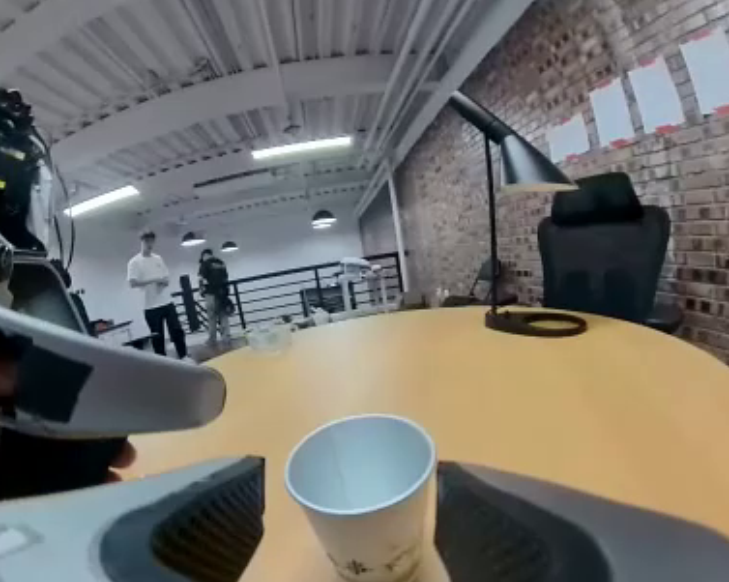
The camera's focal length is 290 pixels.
[INFO] est. distance the surface at (200, 207) to the surface at (548, 242) (feet): 17
[INFO] the surface at (581, 265) depth value (feet): 3
[INFO] the surface at (548, 242) distance from lens (feet): 4
[INFO] closest to lens, the surface at (356, 49) or the surface at (200, 207): surface at (356, 49)
[INFO] estimated 3D distance, the surface at (356, 49) to the surface at (227, 126) (feet): 6
[INFO] estimated 3D distance, the surface at (581, 265) to the surface at (246, 211) (feet): 16
[INFO] farthest of the surface at (227, 126) and the surface at (246, 211): surface at (246, 211)
[INFO] the surface at (325, 176) camera range (feet): 16
